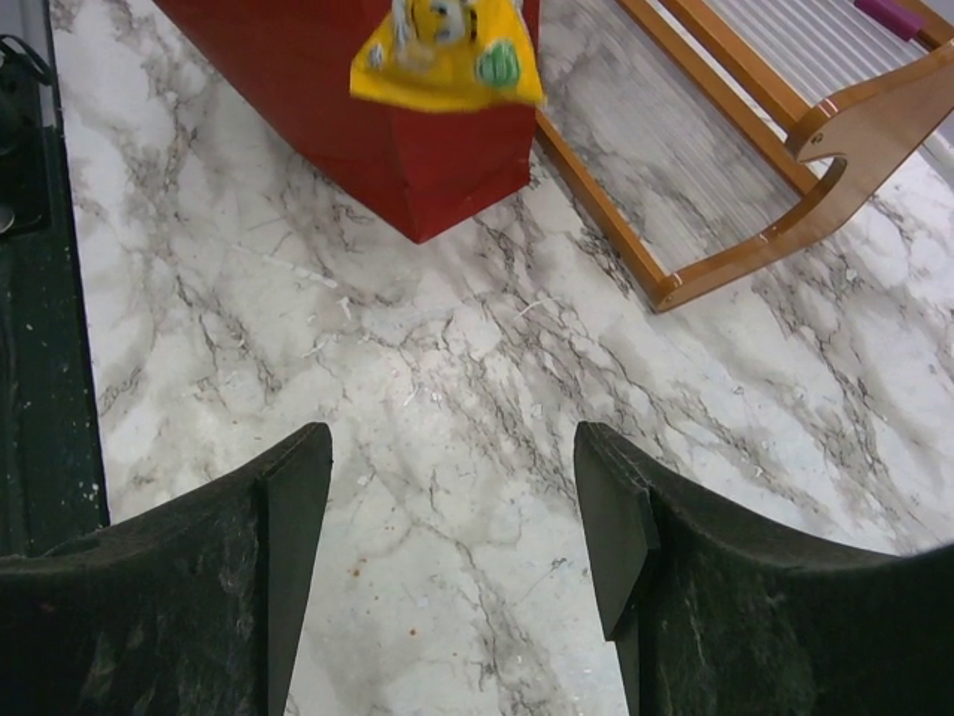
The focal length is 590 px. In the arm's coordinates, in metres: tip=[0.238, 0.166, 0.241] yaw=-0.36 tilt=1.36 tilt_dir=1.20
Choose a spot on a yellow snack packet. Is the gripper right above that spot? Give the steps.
Yellow snack packet: at (441, 55)
Going straight down, the gripper lands at: (444, 565)
Gap right in the picture ≈ -0.004 m
Gap up in the picture ≈ 0.111 m
Picture right, in the arm's axes = (cos(yaw), sin(yaw)) = (cos(-0.36), sin(-0.36)) = (0.936, -0.352)
Picture up, in the arm's axes = (-sin(yaw), cos(yaw)) = (0.352, 0.936)
Move = gap right * picture right + gap up * picture up = -0.004 * (0.936, -0.352) + 0.111 * (0.352, 0.936) = (0.035, 0.105) m
New position = tip + move = (0.238, 0.166) + (0.035, 0.105) = (0.273, 0.271) m
Length of the move = sqrt(0.035^2 + 0.105^2) = 0.111 m
Lined up (within 0.02 m)? 0.111 >= 0.02, so no
